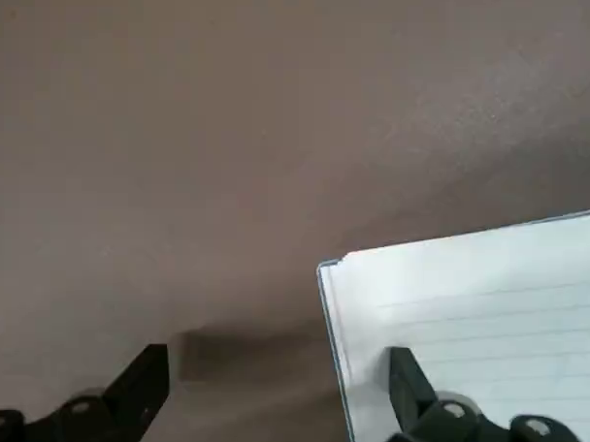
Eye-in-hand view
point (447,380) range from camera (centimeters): 14
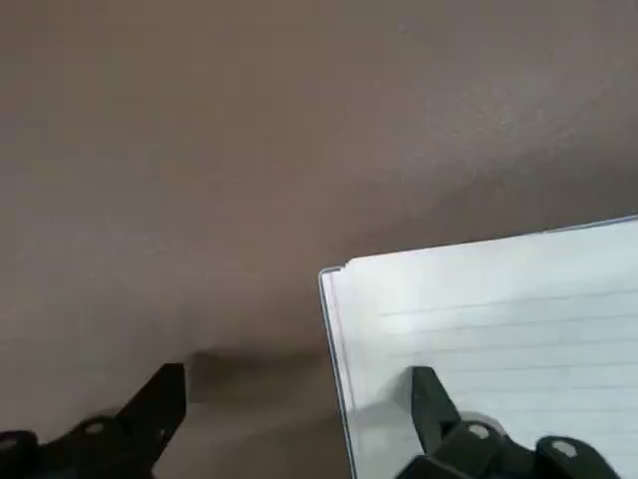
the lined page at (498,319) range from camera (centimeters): 14
